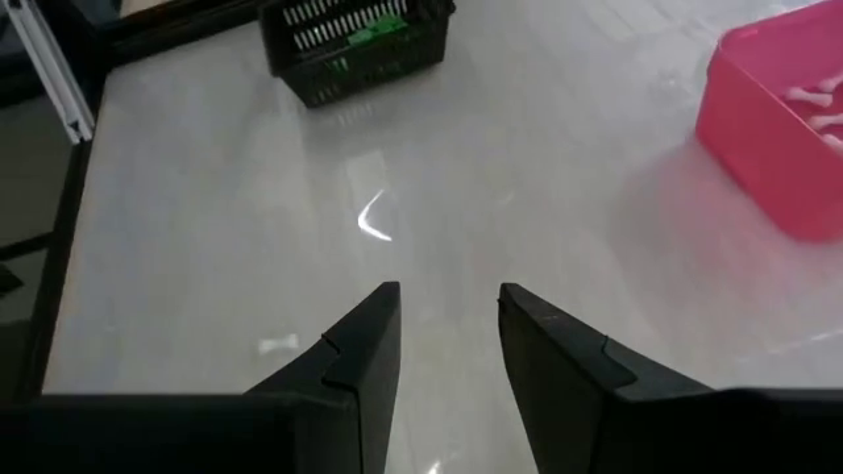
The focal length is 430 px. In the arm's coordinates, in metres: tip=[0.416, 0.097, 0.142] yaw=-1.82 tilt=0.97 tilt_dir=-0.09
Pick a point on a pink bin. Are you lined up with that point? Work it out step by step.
Pink bin: pixel (777, 54)
Going straight down, the gripper lands at: (499, 419)
Gap right in the picture ~ 0.200 m
Gap up in the picture ~ 0.205 m
Picture right, in the arm's axes = (cos(yaw), sin(yaw)) = (cos(-1.82), sin(-1.82)) = (-0.247, -0.969)
Picture up, in the arm's axes = (-sin(yaw), cos(yaw)) = (0.969, -0.247)
Move = gap right * picture right + gap up * picture up = 0.200 * (-0.247, -0.969) + 0.205 * (0.969, -0.247) = (0.149, -0.244) m
New position = tip + move = (0.416, 0.097) + (0.149, -0.244) = (0.565, -0.147) m
Length of the move = sqrt(0.149**2 + (-0.244)**2) = 0.286 m
Lined up (within 0.02 m)? 0.286 >= 0.02, so no
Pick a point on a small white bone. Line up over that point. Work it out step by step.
Small white bone: pixel (797, 94)
Going straight down, the gripper lands at: (499, 419)
Gap right in the picture ~ 0.225 m
Gap up in the picture ~ 0.203 m
Picture right, in the arm's axes = (cos(yaw), sin(yaw)) = (cos(-1.82), sin(-1.82)) = (-0.247, -0.969)
Picture up, in the arm's axes = (-sin(yaw), cos(yaw)) = (0.969, -0.247)
Move = gap right * picture right + gap up * picture up = 0.225 * (-0.247, -0.969) + 0.203 * (0.969, -0.247) = (0.141, -0.268) m
New position = tip + move = (0.416, 0.097) + (0.141, -0.268) = (0.557, -0.171) m
Length of the move = sqrt(0.141**2 + (-0.268)**2) = 0.303 m
Lined up to begin with (within 0.02 m)? 0.303 >= 0.02, so no
